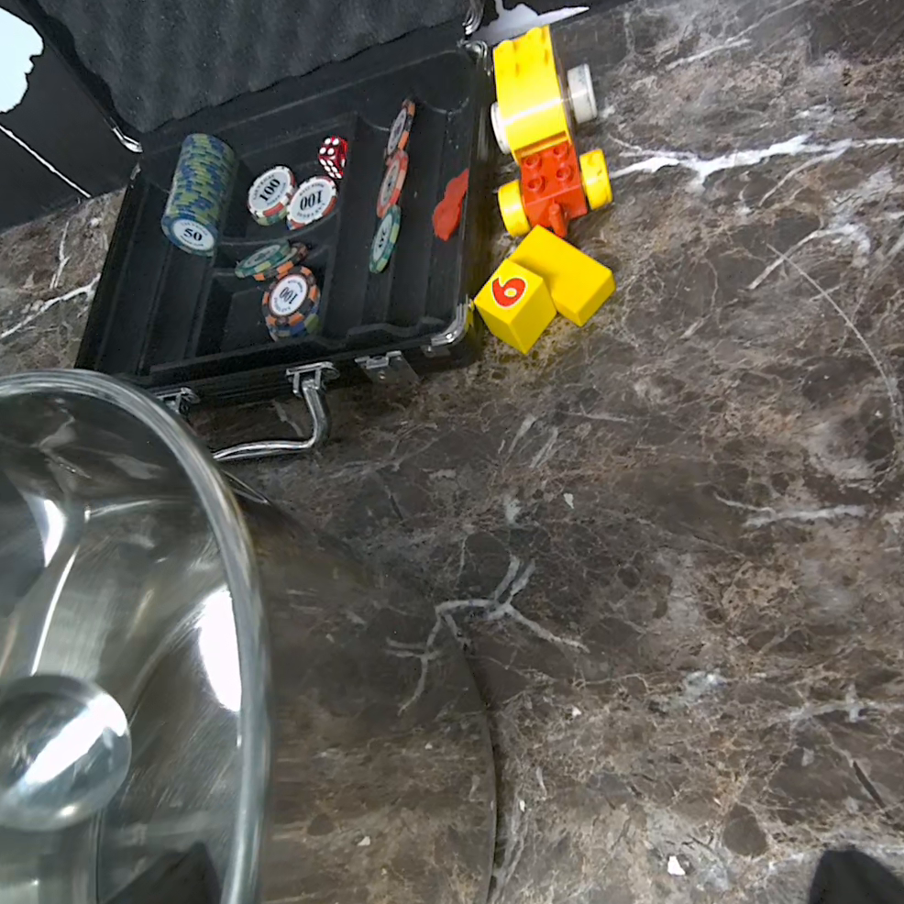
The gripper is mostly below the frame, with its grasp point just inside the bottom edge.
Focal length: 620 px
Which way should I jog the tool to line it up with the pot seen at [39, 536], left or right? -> left
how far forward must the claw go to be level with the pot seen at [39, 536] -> 17.2cm
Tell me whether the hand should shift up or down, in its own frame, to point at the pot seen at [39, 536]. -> down
